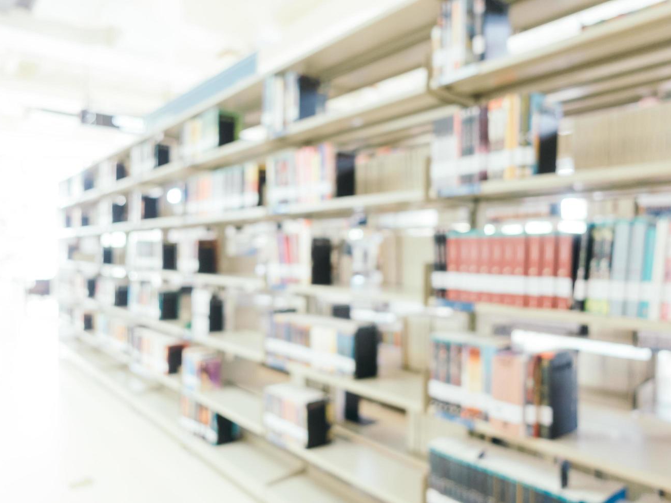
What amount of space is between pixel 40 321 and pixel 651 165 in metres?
9.53

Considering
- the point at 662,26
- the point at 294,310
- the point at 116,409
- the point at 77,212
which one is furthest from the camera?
the point at 77,212

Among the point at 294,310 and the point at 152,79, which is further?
the point at 152,79

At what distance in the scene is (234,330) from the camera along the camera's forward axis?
11.4 feet

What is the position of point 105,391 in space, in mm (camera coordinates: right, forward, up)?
(-2170, 4716, -1325)

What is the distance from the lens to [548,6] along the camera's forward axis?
6.20 ft

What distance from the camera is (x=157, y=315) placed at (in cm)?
396

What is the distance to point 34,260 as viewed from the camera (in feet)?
33.1

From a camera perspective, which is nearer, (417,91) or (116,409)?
(417,91)

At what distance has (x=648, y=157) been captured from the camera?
1492 millimetres

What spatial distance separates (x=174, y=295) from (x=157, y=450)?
3.85 ft

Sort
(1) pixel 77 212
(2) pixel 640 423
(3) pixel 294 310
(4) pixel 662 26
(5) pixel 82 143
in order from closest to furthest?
1. (4) pixel 662 26
2. (2) pixel 640 423
3. (3) pixel 294 310
4. (1) pixel 77 212
5. (5) pixel 82 143

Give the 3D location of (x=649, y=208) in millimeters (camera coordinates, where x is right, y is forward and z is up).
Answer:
(1632, 2584, 226)

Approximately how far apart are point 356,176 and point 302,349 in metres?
0.91

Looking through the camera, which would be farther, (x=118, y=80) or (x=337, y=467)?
(x=118, y=80)

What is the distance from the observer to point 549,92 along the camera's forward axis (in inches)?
78.9

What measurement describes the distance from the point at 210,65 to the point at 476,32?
493cm

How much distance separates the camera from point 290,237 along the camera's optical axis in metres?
2.60

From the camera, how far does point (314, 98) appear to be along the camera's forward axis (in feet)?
8.68

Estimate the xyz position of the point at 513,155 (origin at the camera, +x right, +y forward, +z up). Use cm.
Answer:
(59, 164, 31)

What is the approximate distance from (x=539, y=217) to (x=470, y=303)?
50.5 inches

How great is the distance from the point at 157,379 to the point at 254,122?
2.19 meters

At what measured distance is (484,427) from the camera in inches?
66.8
